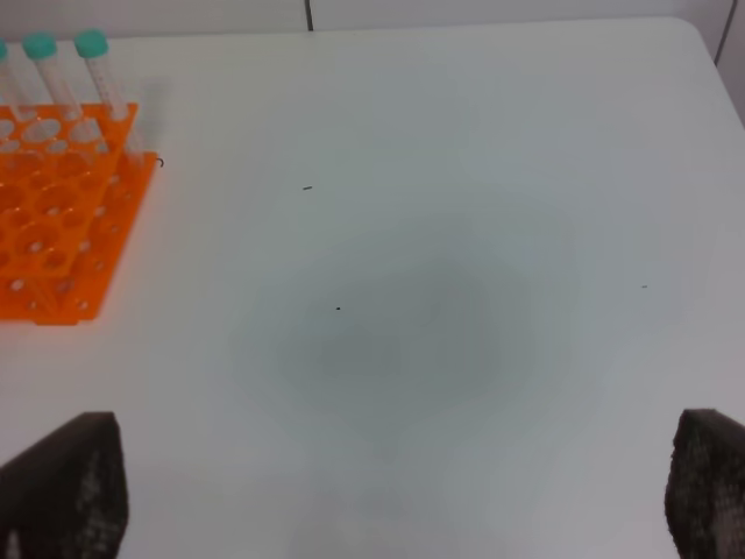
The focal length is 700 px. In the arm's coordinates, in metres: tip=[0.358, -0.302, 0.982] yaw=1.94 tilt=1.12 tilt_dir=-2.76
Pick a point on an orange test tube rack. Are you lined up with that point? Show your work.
Orange test tube rack: pixel (71, 195)
Going straight down, the gripper lands: below the picture
Gap right in the picture ≈ -0.217 m
Gap up in the picture ≈ 0.315 m
Picture right, in the arm's axes = (cos(yaw), sin(yaw)) = (cos(1.94), sin(1.94)) = (-0.361, 0.933)
Picture up, in the arm's axes = (-sin(yaw), cos(yaw)) = (-0.933, -0.361)
Move = gap right × picture right + gap up × picture up = -0.217 × (-0.361, 0.933) + 0.315 × (-0.933, -0.361) = (-0.216, -0.316) m
New position = tip + move = (0.358, -0.302) + (-0.216, -0.316) = (0.142, -0.618) m
Length of the move = √((-0.216)² + (-0.316)²) = 0.383 m
Lined up (within 0.02 m)? 0.383 ≥ 0.02, so no
